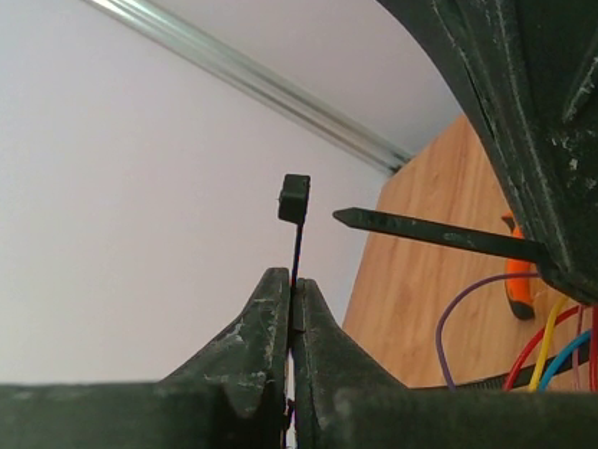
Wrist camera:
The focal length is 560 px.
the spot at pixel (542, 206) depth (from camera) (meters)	0.110
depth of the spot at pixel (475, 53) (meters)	0.125
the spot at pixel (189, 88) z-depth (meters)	0.786
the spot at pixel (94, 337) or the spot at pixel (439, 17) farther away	spot at pixel (94, 337)
